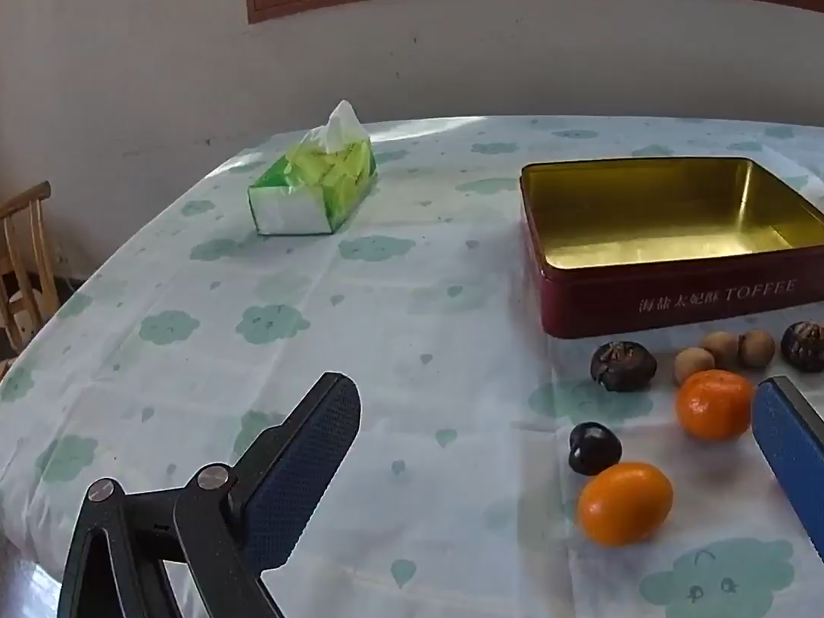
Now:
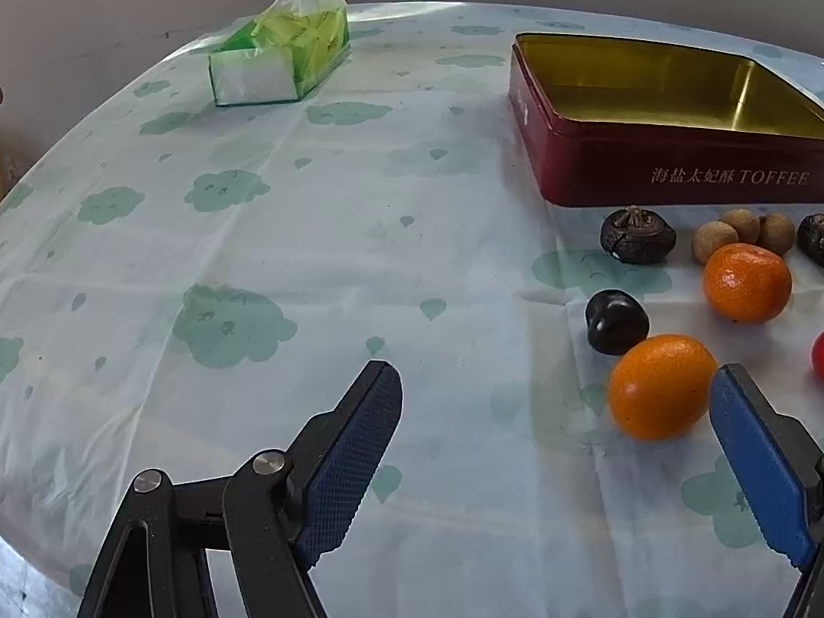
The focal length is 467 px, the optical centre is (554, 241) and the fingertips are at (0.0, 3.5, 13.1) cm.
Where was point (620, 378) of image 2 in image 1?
[588, 498]
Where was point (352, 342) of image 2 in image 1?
[380, 464]
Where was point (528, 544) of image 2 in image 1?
out of view
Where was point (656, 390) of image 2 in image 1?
[617, 508]
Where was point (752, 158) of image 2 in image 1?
[736, 277]
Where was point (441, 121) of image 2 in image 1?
[458, 256]
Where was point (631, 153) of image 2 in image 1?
[618, 289]
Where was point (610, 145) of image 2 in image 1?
[597, 285]
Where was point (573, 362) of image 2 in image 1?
[558, 480]
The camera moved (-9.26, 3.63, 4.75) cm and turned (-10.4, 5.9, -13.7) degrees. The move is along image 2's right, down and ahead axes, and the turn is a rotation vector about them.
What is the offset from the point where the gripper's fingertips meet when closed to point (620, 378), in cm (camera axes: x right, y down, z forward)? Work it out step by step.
In image 1: (588, 498)
Lens distortion: too large to triangulate
Estimated depth: about 14.8 cm
Right of the camera: about 2.2 cm
Down from the camera: about 4.5 cm
Offset = (right, down, depth) - fingertips = (2.2, 4.5, 14.8) - (0.0, 3.5, 13.1) = (2.2, 1.0, 1.7) cm
Would closing now pinch that exact spot? maybe
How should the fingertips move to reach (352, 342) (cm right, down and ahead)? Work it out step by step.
In image 1: (380, 464)
Lens distortion: too large to triangulate
Estimated depth: about 17.1 cm
Right of the camera: about -8.1 cm
Down from the camera: about 4.0 cm
Offset = (right, down, depth) - fingertips = (-8.1, 4.0, 17.1) - (0.0, 3.5, 13.1) = (-8.1, 0.5, 4.0) cm
Would closing now pinch that exact spot? no
